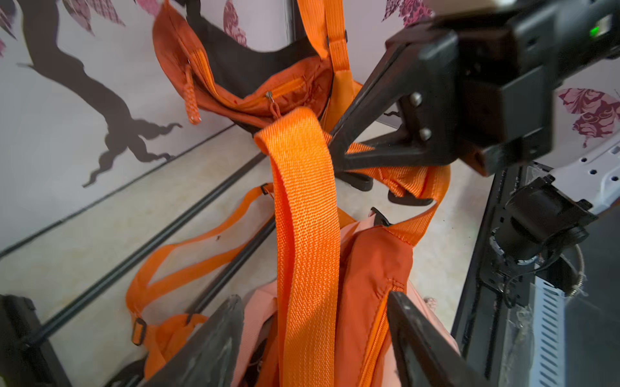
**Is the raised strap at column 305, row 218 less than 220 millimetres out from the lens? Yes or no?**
yes

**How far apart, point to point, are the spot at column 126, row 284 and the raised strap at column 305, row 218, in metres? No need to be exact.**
Approximately 0.43 metres.

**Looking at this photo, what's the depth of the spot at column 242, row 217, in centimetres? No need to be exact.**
About 47 centimetres.

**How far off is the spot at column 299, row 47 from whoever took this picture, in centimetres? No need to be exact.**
About 39 centimetres.

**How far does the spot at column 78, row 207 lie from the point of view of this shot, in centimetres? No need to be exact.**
The depth is 50 centimetres.

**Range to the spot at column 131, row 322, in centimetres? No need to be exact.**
The camera is 33 centimetres from the spot at column 131, row 322.

